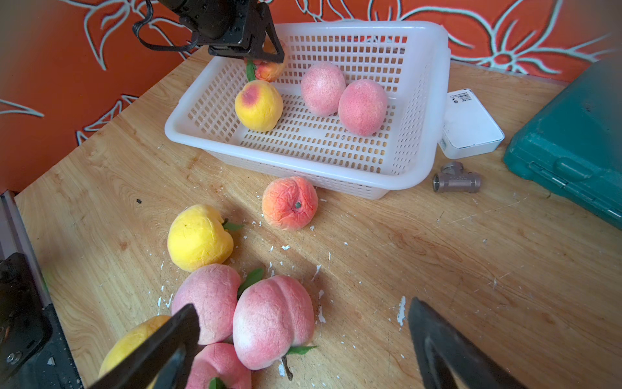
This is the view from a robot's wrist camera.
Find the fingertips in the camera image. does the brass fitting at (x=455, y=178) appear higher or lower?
In the camera image, the brass fitting at (x=455, y=178) appears higher than the fingertips.
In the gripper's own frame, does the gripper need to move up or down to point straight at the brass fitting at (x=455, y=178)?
Move down.
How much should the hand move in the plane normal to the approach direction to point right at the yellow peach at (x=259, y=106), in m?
It's 0.078 m to the left and 0.042 m up in the gripper's frame.
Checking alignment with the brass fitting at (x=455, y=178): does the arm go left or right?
I'm going with right.
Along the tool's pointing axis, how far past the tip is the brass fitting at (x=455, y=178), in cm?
Close to 19.3 cm.
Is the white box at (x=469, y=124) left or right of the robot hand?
Right, I think.
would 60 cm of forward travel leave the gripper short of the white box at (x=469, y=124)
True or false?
false
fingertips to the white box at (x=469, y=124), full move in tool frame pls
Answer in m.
The TCP reaches the white box at (x=469, y=124) after a tool-frame translation of 0.235 m to the right, 0.027 m up and 0.258 m forward.
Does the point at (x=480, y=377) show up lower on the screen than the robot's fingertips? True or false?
True.
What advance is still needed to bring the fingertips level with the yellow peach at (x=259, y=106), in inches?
12.4 in more.
